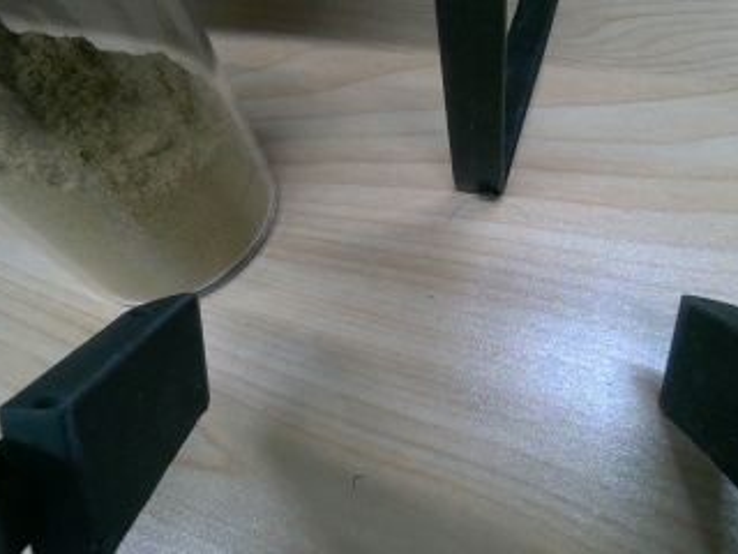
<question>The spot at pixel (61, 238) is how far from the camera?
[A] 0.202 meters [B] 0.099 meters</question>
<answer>B</answer>
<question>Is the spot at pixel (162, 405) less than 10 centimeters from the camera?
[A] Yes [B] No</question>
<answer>A</answer>
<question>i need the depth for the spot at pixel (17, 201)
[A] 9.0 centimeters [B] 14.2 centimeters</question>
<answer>A</answer>
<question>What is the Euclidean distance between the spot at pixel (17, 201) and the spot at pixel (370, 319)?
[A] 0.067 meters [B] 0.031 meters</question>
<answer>A</answer>
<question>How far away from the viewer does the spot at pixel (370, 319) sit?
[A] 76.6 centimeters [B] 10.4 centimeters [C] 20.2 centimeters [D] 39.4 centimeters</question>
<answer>B</answer>
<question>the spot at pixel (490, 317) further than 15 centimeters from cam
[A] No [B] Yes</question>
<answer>A</answer>
